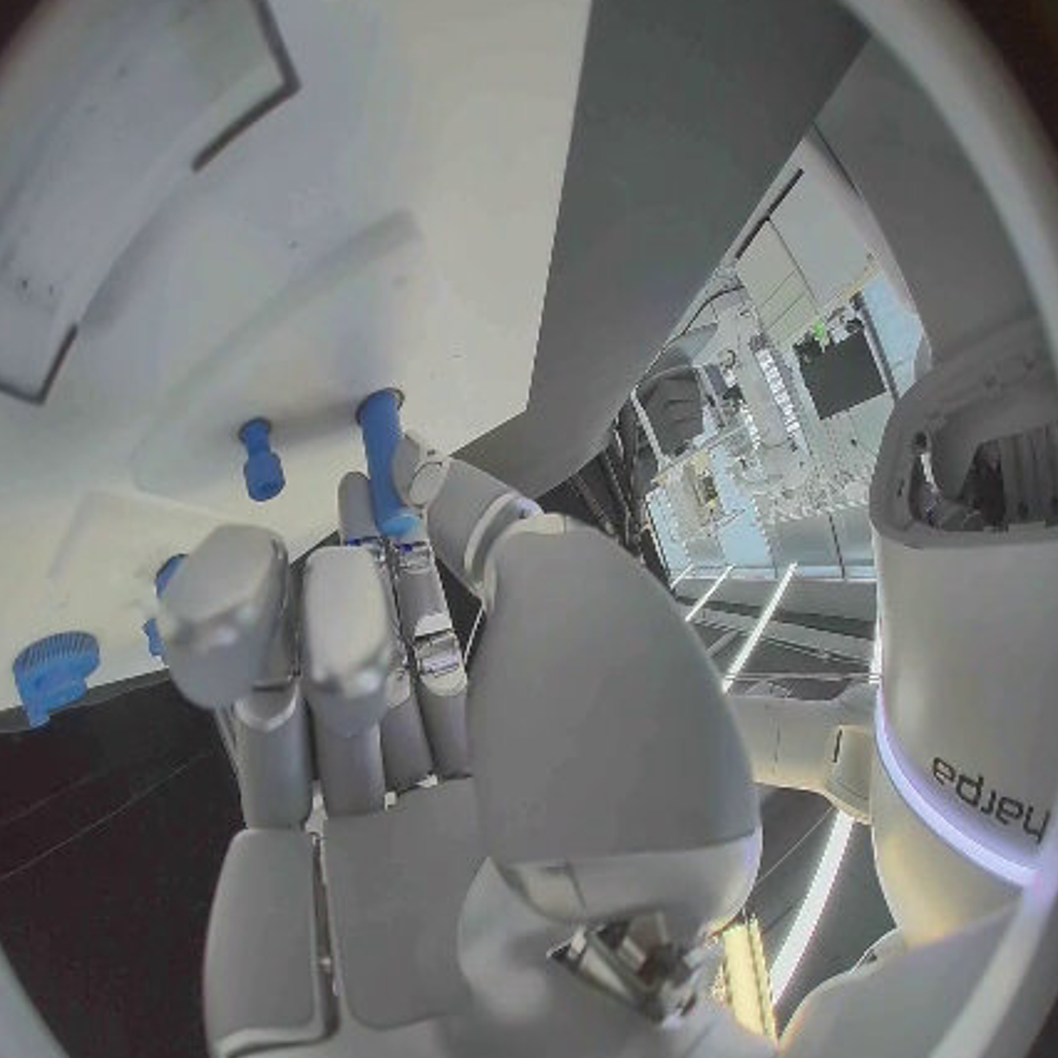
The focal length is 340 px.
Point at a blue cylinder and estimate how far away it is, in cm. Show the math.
Location: (376, 415)
Endpoints: (378, 394), (395, 534)
Size in pixels = sqrt((395 - 378)^2 + (534 - 394)^2) = 141 px
Actual size ≈ 4.8 cm
Depth = focal length * actual size / size in pixels = 340 * 4.8 / 141 = 11.6 cm
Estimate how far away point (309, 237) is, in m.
0.057
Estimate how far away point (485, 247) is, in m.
0.092
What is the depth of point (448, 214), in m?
0.074
